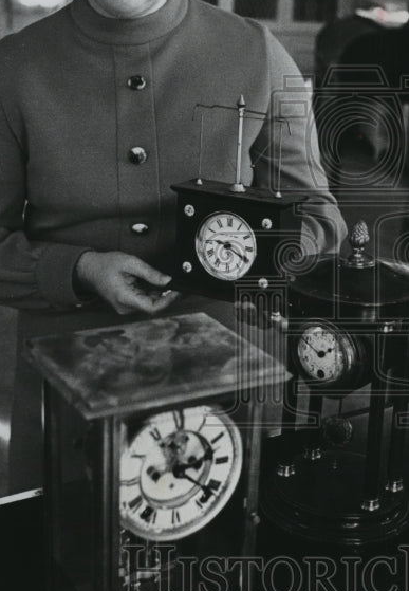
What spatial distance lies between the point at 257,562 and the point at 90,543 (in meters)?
0.32

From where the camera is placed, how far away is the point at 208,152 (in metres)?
1.25

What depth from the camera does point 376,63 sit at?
1.69 meters

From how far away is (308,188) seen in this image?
132cm

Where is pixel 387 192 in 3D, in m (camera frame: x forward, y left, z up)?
(1.71, -0.32, 0.18)

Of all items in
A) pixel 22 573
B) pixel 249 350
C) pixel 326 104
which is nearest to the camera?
pixel 249 350

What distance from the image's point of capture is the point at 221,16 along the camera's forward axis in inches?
49.8

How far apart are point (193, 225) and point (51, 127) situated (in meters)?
0.22

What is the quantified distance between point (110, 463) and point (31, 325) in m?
0.51

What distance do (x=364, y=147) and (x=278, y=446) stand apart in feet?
1.88

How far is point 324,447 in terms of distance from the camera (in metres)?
1.34

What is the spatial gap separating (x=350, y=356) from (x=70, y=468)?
0.35 m

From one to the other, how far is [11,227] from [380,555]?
0.62 meters

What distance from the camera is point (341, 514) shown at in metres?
1.22

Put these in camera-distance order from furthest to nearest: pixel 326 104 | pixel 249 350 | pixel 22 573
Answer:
pixel 326 104
pixel 22 573
pixel 249 350

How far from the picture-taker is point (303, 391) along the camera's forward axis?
1.25 m

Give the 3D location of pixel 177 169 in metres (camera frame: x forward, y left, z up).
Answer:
(1.25, 0.03, 0.16)

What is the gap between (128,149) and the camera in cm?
123

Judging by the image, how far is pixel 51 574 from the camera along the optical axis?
41.3 inches

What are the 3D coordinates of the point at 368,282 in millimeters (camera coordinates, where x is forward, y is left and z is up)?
(1099, -181, 14)

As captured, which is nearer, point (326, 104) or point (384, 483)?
point (384, 483)

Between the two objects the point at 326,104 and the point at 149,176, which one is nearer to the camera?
the point at 149,176

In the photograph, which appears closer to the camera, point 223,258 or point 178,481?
point 178,481
